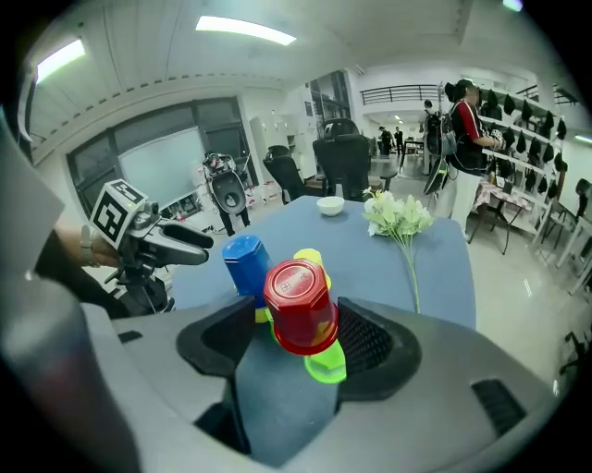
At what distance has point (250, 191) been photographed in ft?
9.646

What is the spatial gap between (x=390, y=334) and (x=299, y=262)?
3.00 inches

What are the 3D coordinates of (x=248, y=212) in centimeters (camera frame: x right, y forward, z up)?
(-99.5, 285.7, 41.2)

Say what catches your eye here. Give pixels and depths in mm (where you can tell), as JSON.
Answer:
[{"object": "red cup", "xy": [299, 305], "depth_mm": 82}, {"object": "green cup", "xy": [325, 365]}]

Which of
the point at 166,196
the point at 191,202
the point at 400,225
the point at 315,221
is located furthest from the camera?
the point at 191,202

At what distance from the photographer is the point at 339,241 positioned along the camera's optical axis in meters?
0.375

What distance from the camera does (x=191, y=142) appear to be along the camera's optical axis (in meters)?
2.126

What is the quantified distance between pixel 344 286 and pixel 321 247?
138mm

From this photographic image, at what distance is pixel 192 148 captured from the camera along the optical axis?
86.04 inches

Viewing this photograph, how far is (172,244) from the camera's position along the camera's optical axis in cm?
16.5

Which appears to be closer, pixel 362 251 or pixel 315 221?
pixel 362 251

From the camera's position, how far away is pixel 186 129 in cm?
198.7

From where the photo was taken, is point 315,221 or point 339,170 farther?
point 339,170

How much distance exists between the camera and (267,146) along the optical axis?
8.385 ft

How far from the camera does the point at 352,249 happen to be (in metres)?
0.336

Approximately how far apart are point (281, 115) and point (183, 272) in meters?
3.490

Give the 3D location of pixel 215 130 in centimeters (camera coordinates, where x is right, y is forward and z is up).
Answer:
(-171.4, 235.3, 215.7)

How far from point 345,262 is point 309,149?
12.366 ft
